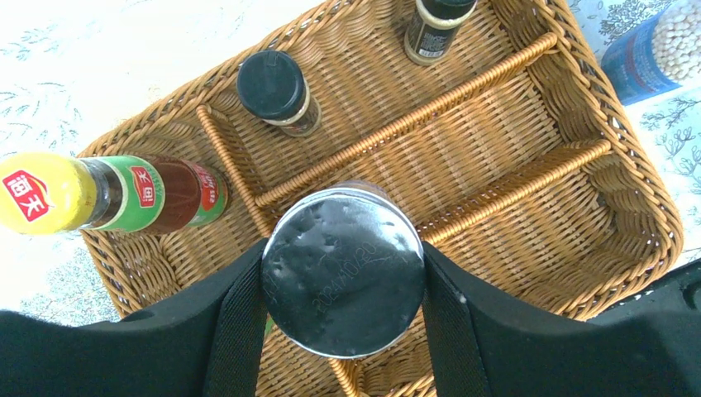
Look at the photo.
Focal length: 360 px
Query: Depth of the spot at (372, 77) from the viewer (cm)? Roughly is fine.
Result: 31 cm
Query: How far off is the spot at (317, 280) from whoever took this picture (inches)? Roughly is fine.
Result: 5 in
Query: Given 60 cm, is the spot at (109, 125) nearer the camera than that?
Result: yes
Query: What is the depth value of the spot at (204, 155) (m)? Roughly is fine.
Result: 0.32 m
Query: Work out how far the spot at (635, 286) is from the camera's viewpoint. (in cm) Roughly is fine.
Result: 25 cm
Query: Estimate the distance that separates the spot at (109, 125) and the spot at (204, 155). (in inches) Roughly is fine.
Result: 4 in
